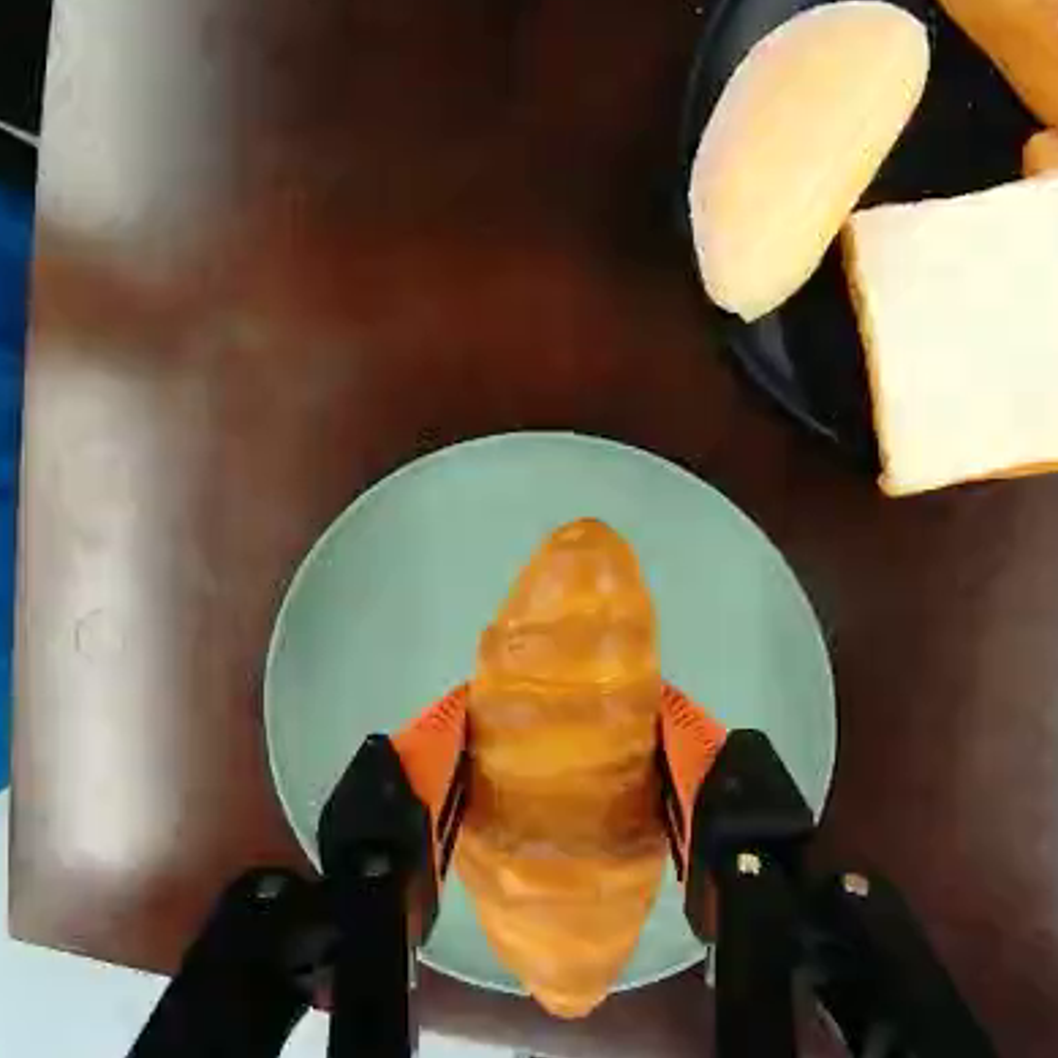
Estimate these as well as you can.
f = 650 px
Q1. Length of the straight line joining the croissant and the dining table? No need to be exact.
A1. 0.25 metres

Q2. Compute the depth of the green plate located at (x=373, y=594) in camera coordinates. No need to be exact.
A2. 0.31 metres

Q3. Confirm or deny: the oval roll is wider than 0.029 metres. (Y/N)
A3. Y

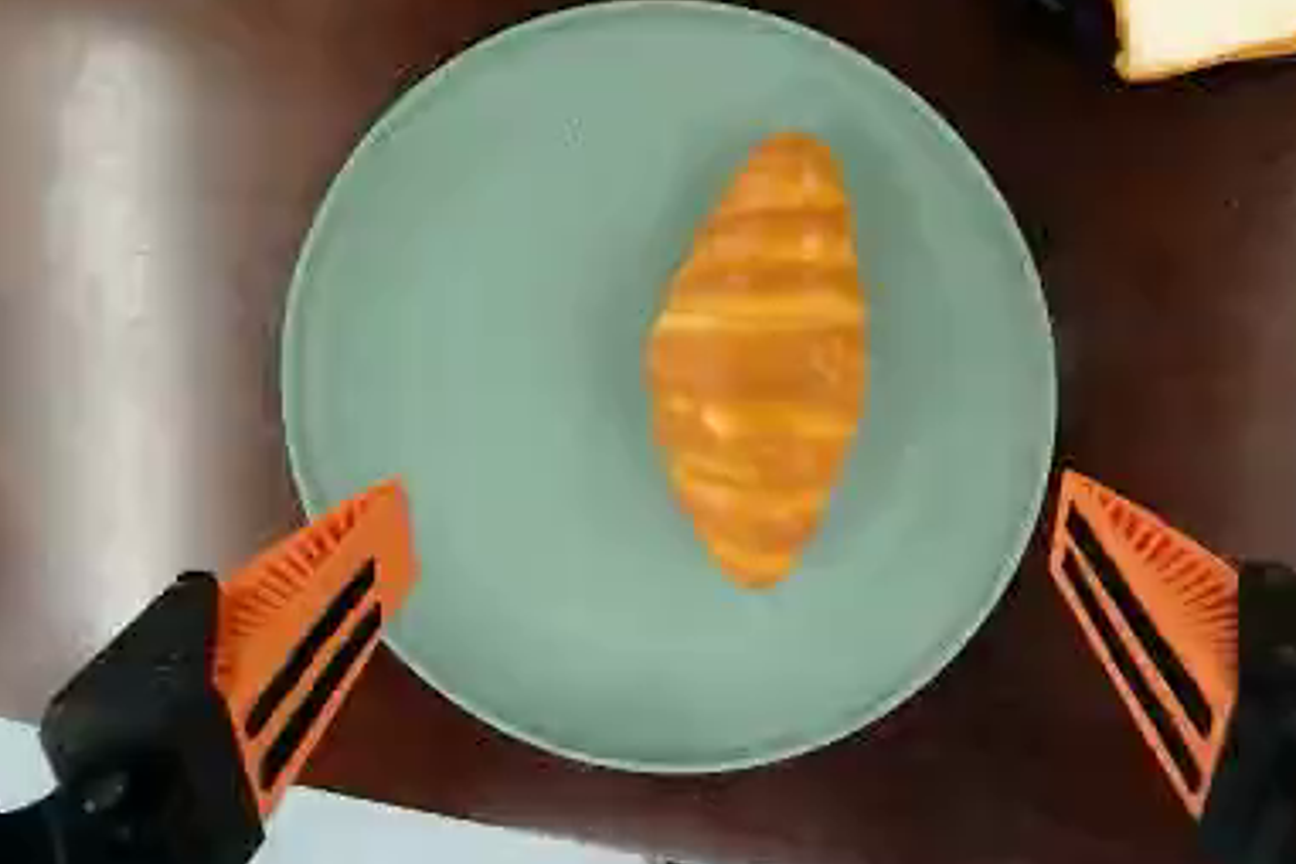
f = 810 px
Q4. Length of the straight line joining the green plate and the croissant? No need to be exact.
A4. 0.13 metres

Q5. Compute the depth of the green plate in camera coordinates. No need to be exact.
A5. 0.28 metres

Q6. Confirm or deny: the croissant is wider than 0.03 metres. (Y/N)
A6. Y

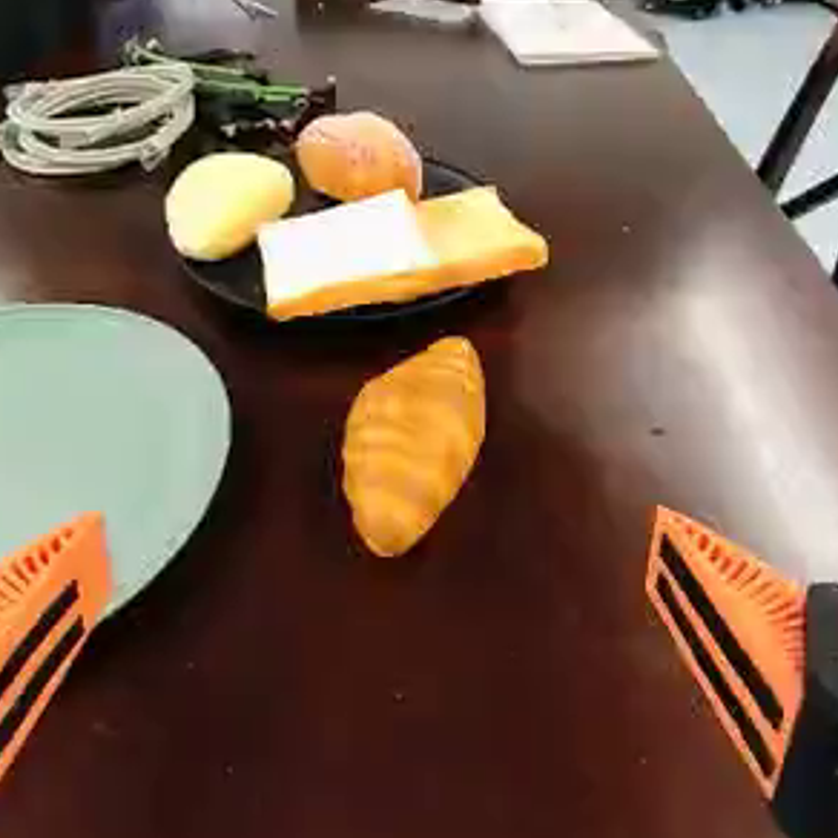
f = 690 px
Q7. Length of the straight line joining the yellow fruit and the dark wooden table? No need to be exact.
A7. 0.37 metres

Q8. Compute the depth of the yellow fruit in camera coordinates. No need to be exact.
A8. 0.47 metres

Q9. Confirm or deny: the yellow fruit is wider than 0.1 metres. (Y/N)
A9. N

